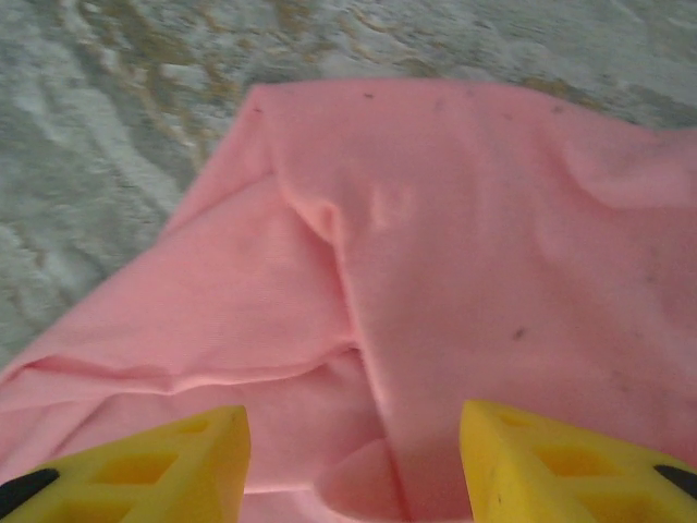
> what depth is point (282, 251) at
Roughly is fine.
about 0.13 metres
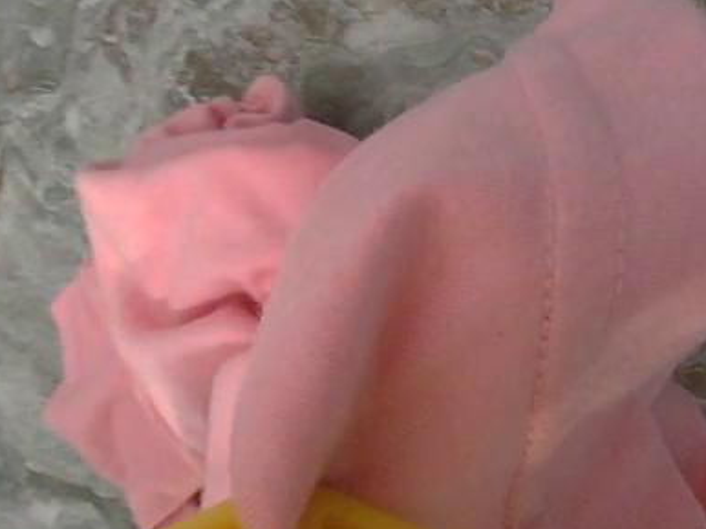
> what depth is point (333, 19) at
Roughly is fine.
about 0.27 metres
